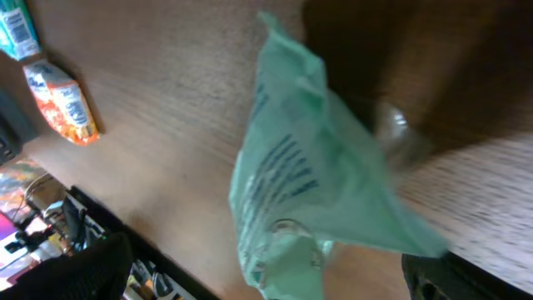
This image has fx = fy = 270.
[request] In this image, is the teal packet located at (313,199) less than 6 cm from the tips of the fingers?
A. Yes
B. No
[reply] A
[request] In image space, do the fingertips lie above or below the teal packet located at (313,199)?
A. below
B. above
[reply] A
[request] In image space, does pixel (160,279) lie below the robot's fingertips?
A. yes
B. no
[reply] A
